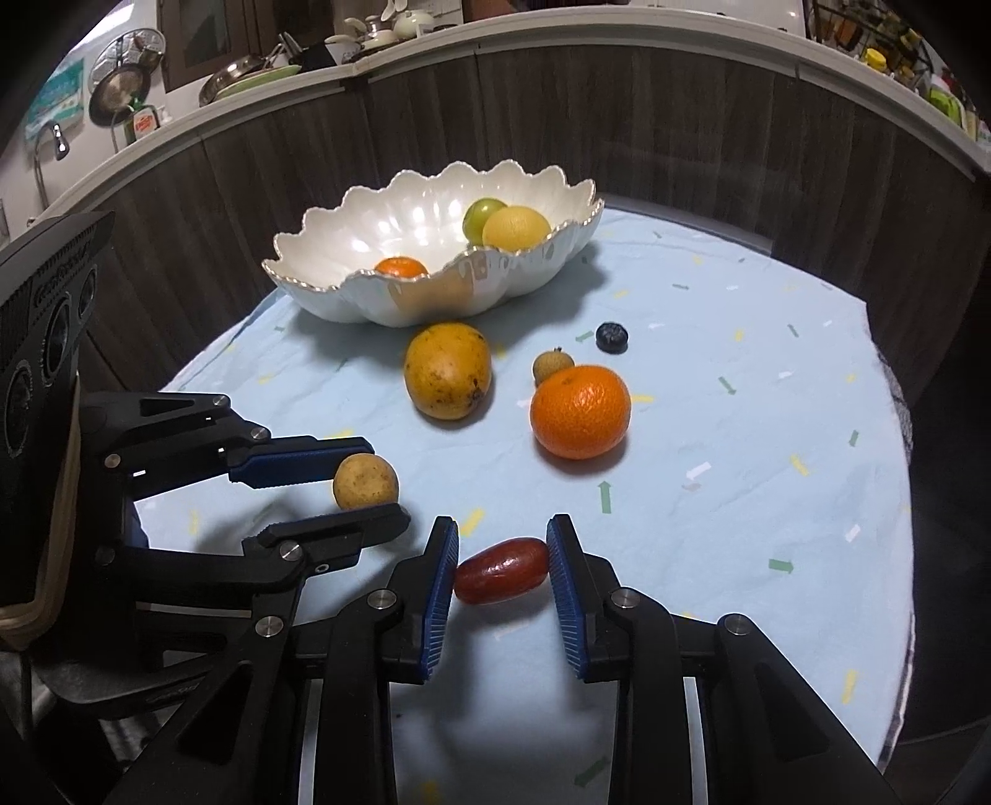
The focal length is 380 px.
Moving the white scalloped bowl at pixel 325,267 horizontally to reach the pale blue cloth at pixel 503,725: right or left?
Right

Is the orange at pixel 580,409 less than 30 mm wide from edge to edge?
No

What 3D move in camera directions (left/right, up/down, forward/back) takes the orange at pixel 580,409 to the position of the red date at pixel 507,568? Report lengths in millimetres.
Left by 31 mm, then down by 52 mm, then back by 43 mm

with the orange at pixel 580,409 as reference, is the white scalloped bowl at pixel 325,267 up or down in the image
Up

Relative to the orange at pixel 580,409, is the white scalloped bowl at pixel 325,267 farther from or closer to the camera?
Farther

